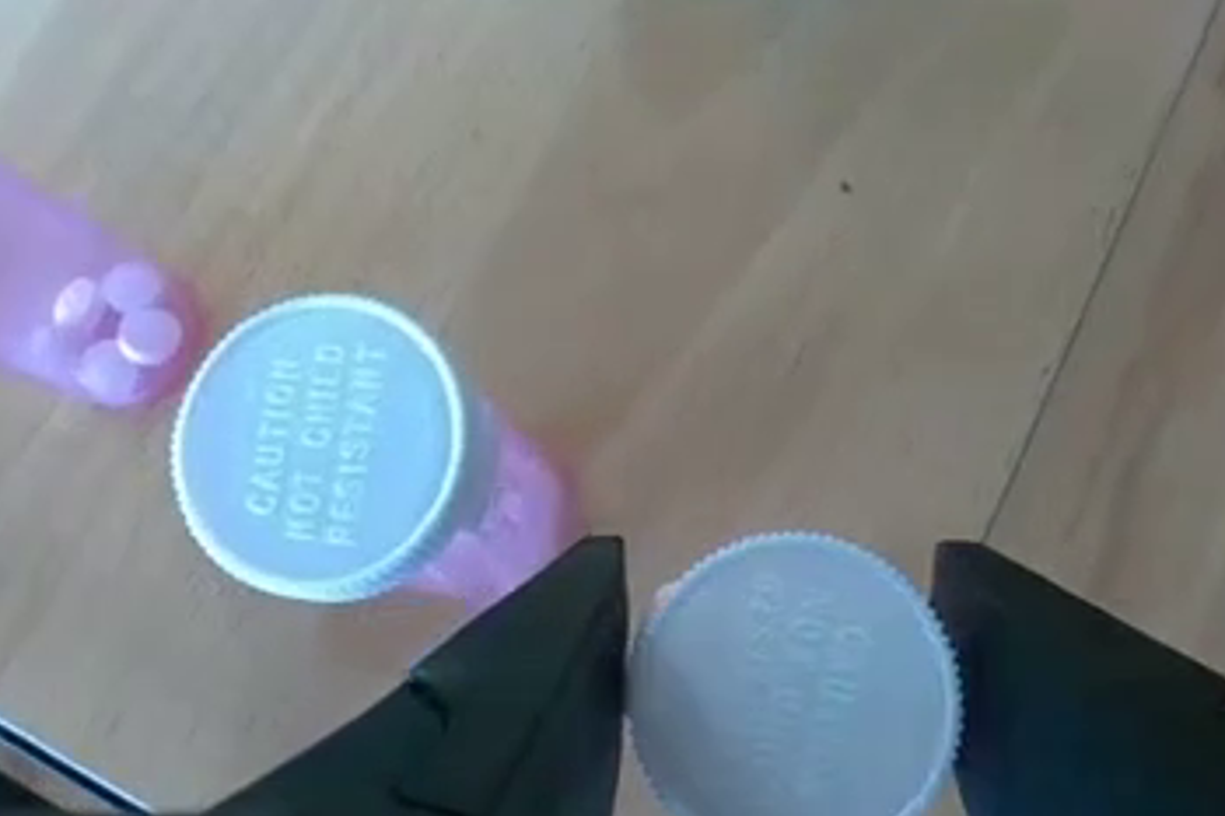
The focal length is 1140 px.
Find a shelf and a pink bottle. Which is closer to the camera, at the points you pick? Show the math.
Shelf: pixel (974, 176), depth ≈ 16.3 cm
Pink bottle: pixel (789, 702), depth ≈ 9.0 cm
Comparison: 9.0 < 16.3
Answer: pink bottle
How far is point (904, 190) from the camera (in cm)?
16.3
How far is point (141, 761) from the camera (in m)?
0.154
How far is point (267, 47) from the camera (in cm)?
17.7
